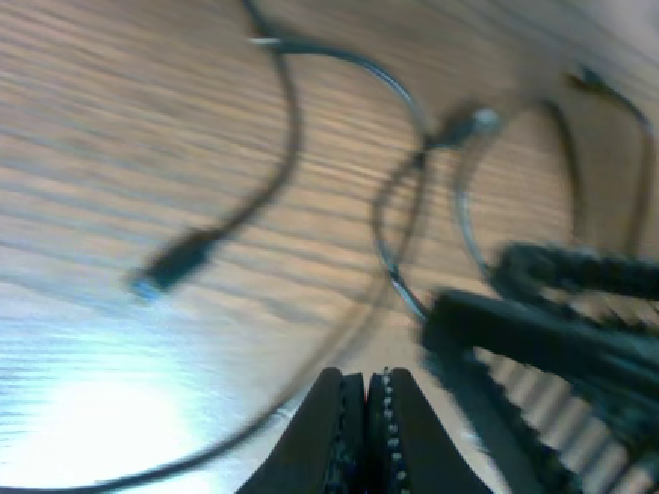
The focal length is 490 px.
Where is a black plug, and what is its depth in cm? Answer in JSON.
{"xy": [180, 259], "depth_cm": 24.3}
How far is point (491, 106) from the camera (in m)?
0.326
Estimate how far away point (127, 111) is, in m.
0.226
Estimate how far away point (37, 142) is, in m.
0.210
